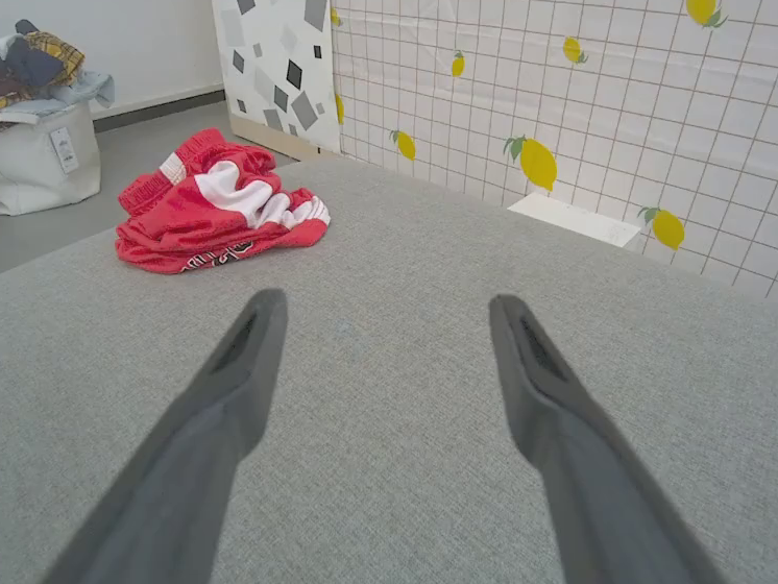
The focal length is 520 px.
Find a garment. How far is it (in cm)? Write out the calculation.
Pixel: (212, 214)
Edge pixels: (201, 131), (229, 262)
Apparent size = √((229 - 201)² + (262 - 131)²) = 134 px
Real size ≈ 11.2 cm
Distance = focal length · real size / apparent size = 520 · 11.2 / 134 = 43.5 cm
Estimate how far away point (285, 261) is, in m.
0.422
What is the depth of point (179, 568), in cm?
6.3
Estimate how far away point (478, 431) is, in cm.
27.3
